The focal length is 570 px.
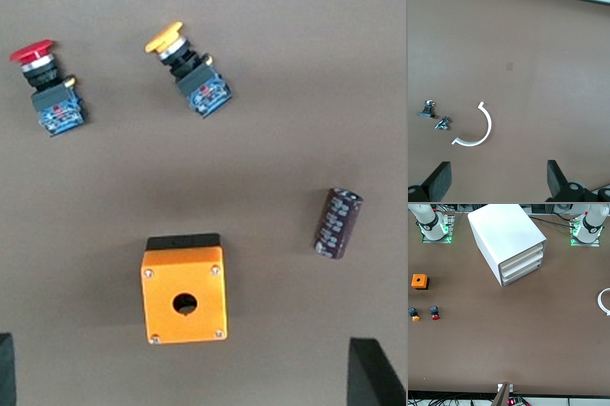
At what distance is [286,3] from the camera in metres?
0.483

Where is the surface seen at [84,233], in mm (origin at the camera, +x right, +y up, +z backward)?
(-114, -28, -561)

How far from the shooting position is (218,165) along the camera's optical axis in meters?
0.536

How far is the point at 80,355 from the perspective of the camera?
609mm

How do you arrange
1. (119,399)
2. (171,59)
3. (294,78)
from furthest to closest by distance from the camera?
1. (119,399)
2. (294,78)
3. (171,59)

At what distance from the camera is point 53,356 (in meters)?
0.609

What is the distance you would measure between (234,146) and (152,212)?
4.02 inches

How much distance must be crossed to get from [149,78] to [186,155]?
79 mm

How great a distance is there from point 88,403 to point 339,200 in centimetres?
34.2

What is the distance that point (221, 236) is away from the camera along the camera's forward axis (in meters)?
0.563

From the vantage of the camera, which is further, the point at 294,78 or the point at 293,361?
the point at 293,361

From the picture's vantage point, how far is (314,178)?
1.776ft

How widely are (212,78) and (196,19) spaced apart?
57 mm

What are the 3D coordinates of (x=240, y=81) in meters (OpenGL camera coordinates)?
(0.034, 0.110, -0.508)

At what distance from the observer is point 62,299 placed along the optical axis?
58.6cm

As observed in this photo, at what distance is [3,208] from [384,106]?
372mm

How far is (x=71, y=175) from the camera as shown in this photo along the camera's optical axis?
540mm

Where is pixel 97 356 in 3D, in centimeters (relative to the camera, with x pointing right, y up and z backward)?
(-10.8, -15.7, -61.0)

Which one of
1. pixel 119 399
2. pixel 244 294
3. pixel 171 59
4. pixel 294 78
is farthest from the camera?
pixel 119 399

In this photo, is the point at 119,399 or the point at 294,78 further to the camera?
the point at 119,399

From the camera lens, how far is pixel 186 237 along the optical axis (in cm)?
55.7

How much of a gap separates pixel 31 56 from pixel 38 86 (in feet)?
0.090

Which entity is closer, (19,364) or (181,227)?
(181,227)
